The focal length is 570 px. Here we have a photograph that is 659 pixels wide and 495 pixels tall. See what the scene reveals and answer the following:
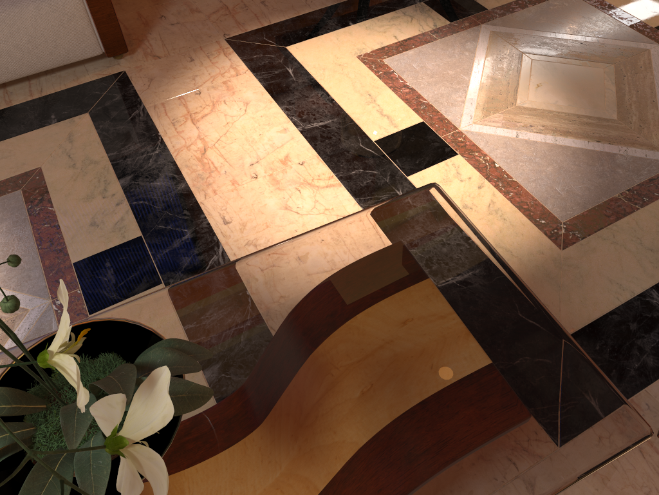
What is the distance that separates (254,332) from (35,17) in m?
1.97

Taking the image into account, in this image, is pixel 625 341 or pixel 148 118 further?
pixel 148 118

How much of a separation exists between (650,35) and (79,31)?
2.65 m

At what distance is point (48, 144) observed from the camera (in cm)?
235

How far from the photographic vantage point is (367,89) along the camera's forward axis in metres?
2.52

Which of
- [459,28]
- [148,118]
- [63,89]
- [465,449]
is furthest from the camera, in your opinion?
[459,28]

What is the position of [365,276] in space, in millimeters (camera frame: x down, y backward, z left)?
(115, -1263, -79)

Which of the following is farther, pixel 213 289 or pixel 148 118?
pixel 148 118

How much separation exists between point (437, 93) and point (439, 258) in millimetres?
1376

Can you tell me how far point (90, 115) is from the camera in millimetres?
2462

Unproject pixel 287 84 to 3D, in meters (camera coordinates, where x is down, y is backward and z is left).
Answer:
(-0.63, -2.56, 0.19)

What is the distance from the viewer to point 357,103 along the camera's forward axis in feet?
8.06

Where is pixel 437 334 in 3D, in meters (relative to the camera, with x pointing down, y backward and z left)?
(0.22, -1.16, -0.22)

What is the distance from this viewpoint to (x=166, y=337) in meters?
1.18

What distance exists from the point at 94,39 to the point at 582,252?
224 cm

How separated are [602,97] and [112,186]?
2.05 metres

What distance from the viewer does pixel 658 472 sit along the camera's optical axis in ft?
4.72

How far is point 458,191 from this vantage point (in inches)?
82.5

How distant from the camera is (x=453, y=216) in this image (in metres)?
1.37

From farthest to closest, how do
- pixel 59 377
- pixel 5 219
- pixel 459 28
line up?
pixel 459 28, pixel 5 219, pixel 59 377

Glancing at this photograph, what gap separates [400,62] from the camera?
2645 millimetres

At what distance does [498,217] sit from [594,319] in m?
0.47

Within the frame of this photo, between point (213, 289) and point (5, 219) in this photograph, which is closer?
point (213, 289)
